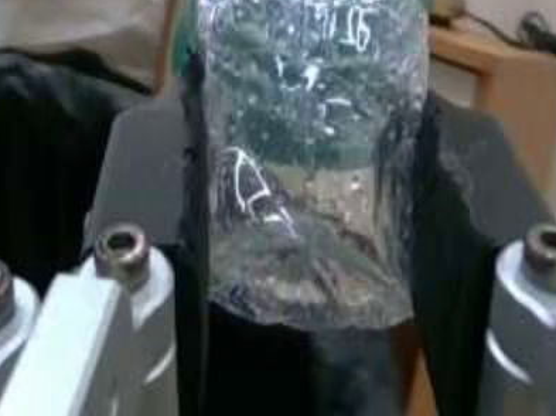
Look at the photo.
For this image, determine the depth of the spot at pixel (287, 67). Report lengths in millimeters. Tell me briefly. Roughly 106mm.
Depth-wise, which is further back, the spot at pixel (270, 54) or the spot at pixel (13, 0)? Answer in a sentence. That would be the spot at pixel (13, 0).
How far back from the lens is the spot at pixel (399, 135)? Report lengths in millimeters. Answer in a sentence. It's 109mm away.
Estimate the camera's range to the spot at pixel (173, 235). Report lengths in millimeters. Tell me briefly. Roughly 87mm.
Check whether the distance from the camera to the spot at pixel (285, 244) is below 60mm. (yes/no) No
How far is the spot at pixel (163, 135) from me, looking through this camera? Report lengths in millimeters. Tell me briefly. Close to 103mm.
